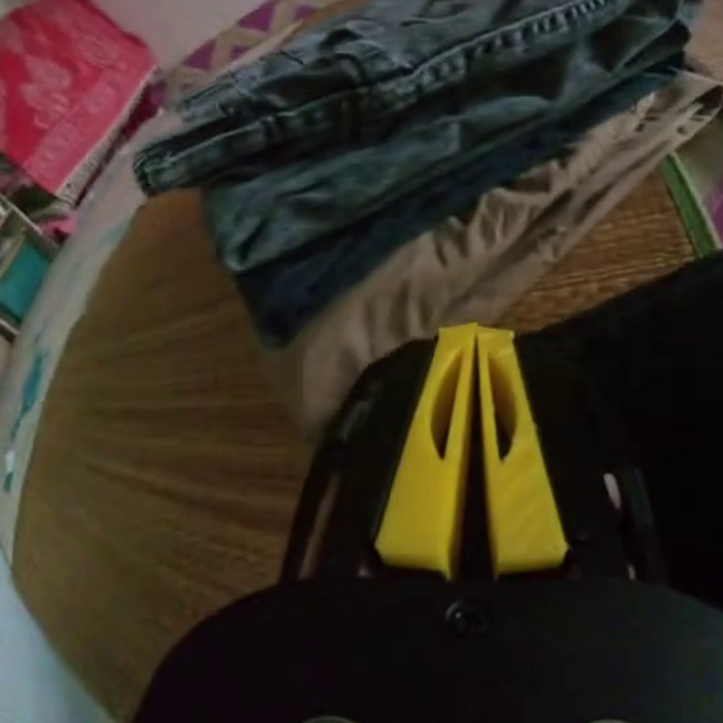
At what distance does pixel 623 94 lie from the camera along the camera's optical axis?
0.200 m

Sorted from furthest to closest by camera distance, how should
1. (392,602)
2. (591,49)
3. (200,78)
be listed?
(200,78) > (591,49) > (392,602)

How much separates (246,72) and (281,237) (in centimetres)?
24.2

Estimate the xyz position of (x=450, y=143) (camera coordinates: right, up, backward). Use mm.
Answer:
(49, 136, -213)

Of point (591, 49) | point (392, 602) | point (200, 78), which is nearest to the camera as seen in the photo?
point (392, 602)

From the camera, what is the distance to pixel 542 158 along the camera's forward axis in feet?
0.739

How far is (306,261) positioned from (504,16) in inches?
8.12

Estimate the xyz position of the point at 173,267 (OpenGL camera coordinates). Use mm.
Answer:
(-326, 148, -622)

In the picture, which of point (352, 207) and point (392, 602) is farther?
point (352, 207)

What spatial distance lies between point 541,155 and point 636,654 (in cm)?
28.1

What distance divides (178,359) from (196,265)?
16.5 cm

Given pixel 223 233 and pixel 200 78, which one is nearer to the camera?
pixel 223 233

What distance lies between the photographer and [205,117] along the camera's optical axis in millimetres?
192

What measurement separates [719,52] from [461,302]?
0.526 meters

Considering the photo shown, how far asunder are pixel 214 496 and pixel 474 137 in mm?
356

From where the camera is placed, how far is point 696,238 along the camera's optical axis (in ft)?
0.623

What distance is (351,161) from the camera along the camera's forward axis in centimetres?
21.7

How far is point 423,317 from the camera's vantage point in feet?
0.795

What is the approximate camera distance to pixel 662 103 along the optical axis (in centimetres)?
21.3

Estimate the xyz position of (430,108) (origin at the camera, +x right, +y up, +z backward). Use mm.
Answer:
(33, 152, -200)

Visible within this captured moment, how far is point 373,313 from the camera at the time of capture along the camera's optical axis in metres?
0.242

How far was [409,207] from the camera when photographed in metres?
0.244
